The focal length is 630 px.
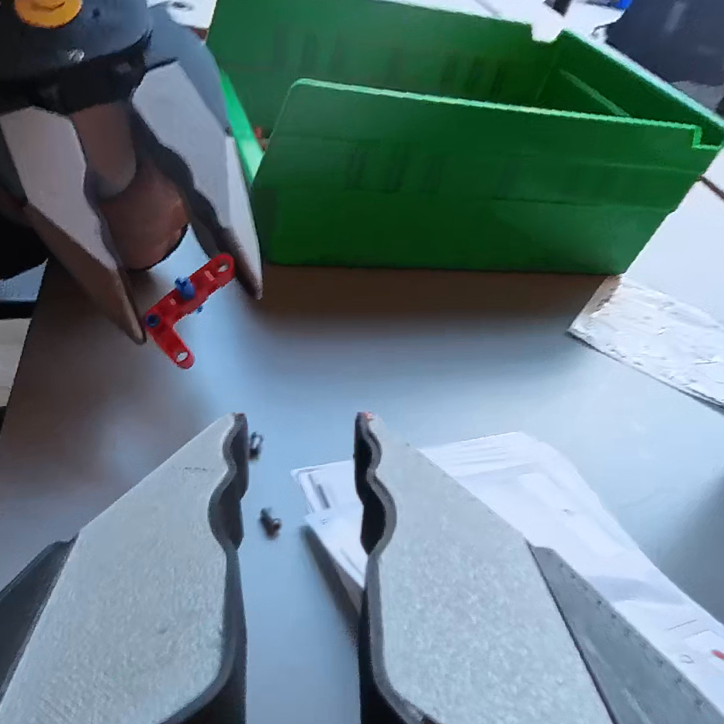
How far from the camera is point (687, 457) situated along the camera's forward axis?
33.7 centimetres

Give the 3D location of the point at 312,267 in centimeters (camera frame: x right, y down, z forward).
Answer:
(-3.3, -5.3, 40.9)

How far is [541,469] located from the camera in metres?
0.301

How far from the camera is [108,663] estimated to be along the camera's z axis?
0.067 meters

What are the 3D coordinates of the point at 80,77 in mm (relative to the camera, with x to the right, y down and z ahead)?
(-111, -107, 261)

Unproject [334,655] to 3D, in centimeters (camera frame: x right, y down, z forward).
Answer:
(-0.9, 10.1, 19.9)

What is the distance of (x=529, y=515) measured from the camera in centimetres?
26.8

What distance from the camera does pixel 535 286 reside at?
45.2 cm

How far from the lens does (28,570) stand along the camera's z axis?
0.081 meters

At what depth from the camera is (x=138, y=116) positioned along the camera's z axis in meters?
0.256

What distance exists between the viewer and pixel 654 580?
0.251m

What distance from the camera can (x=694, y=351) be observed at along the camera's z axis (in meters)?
0.429

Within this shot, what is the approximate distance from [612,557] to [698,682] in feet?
0.200
